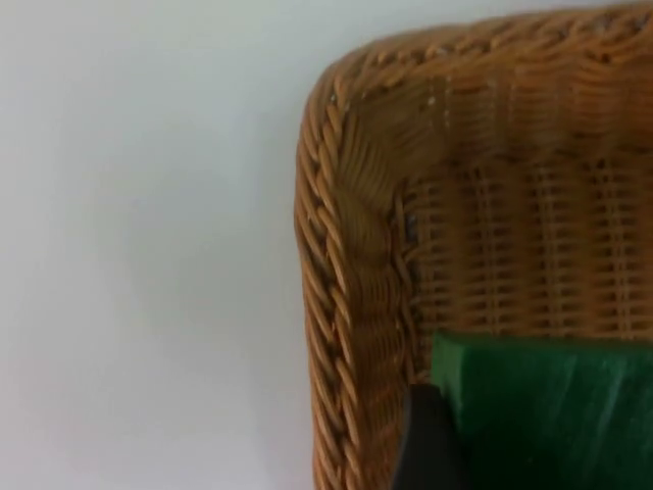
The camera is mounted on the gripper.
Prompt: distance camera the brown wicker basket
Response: 24.6 cm.

